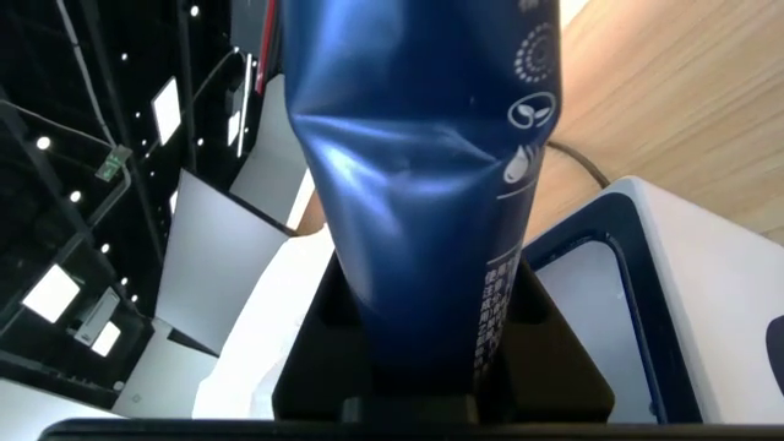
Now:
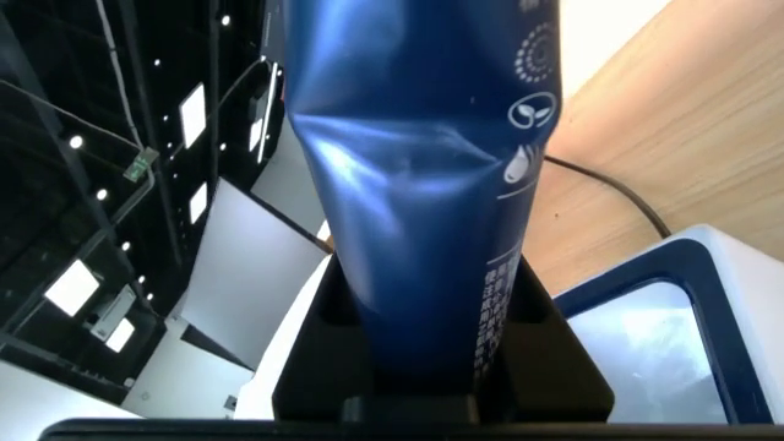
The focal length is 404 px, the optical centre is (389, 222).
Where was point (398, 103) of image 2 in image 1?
on the gripper
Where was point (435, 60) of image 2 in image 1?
on the gripper
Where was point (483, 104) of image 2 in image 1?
on the gripper
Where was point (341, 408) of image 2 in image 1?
on the gripper
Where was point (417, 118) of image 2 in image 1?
on the gripper
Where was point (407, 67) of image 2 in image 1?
on the gripper
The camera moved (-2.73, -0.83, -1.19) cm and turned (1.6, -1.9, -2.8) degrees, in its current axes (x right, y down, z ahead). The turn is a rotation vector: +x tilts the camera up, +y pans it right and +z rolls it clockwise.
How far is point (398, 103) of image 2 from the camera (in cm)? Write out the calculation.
Match in image 1: it moves with the camera, so can't triangulate
Estimated depth ~ 5.0 cm
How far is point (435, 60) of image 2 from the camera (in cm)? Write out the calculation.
Match in image 1: it moves with the camera, so can't triangulate
Estimated depth ~ 4.7 cm
